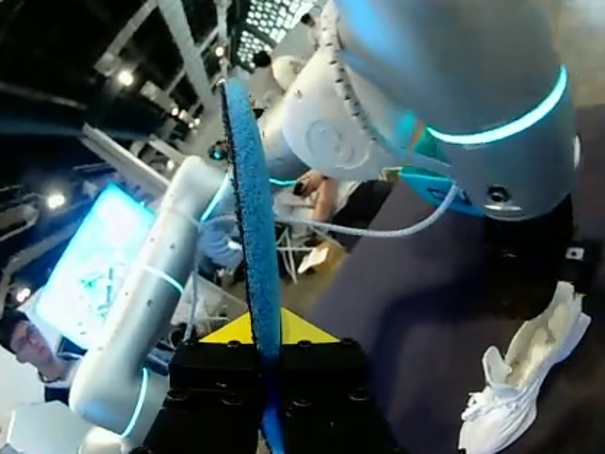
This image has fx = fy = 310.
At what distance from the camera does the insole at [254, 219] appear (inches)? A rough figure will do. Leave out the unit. 3
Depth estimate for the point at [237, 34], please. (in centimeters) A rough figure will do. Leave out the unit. 683
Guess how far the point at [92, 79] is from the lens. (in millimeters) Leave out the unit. 4854
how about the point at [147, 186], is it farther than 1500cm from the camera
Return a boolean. false
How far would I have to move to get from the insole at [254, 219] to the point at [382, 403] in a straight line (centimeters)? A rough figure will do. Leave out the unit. 65
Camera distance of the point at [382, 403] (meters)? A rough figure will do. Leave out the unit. 0.57
